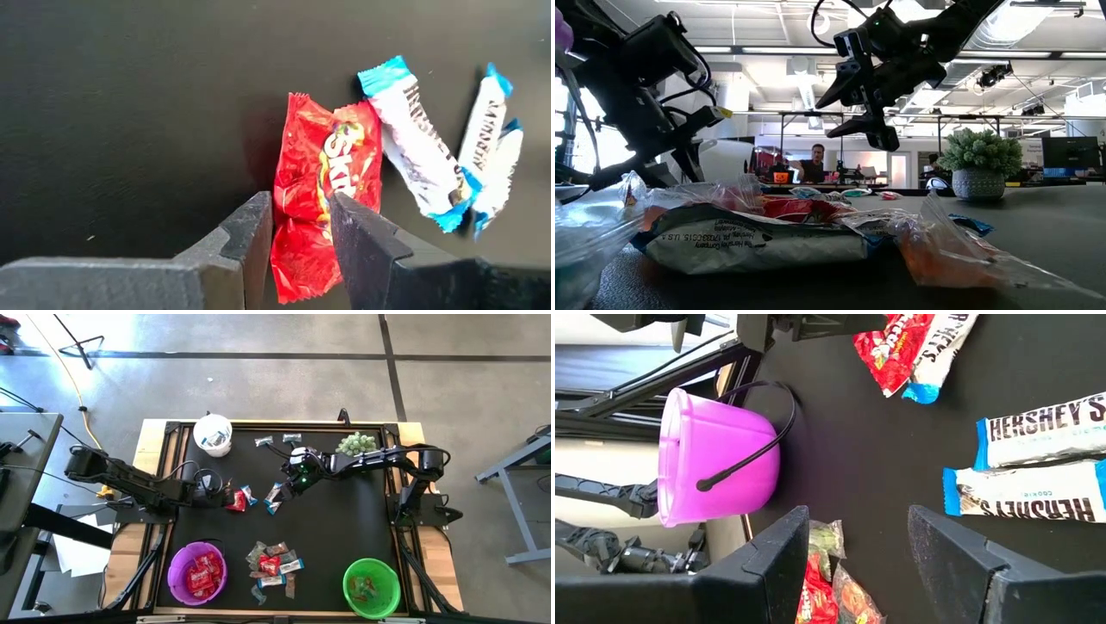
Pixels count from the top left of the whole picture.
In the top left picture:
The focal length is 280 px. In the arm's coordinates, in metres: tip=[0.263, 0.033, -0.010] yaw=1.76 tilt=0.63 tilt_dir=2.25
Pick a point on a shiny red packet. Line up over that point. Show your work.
Shiny red packet: at (323, 194)
Going straight down, the gripper lands at: (302, 205)
Gap right in the image ≈ 0.003 m
Gap up in the image ≈ 0.006 m
Image right, in the arm's axes = (cos(yaw), sin(yaw)) = (cos(1.76), sin(1.76)) = (-0.188, 0.982)
Image up, in the arm's axes = (-sin(yaw), cos(yaw)) = (-0.982, -0.188)
Move = gap right · image right + gap up · image up = 0.003 · (-0.188, 0.982) + 0.006 · (-0.982, -0.188) = (-0.006, 0.002) m
Target = tip + move = (0.263, 0.033) + (-0.006, 0.002) = (0.257, 0.035) m
Distance to move = √((-0.006)² + 0.002²) = 0.006 m
Lined up already (within 0.02 m)? 0.006 < 0.02, so yes
